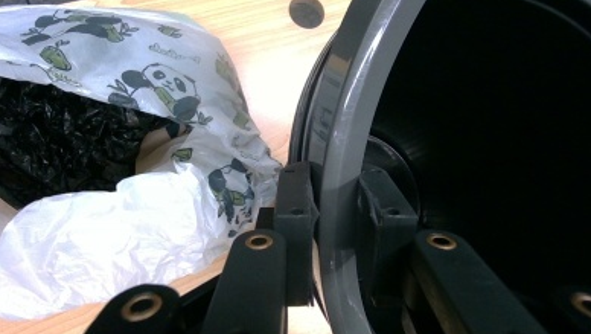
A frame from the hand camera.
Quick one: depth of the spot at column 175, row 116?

approximately 23.0 cm

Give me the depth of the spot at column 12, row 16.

approximately 25.7 cm

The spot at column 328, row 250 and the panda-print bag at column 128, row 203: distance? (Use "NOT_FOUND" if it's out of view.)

approximately 19.1 cm

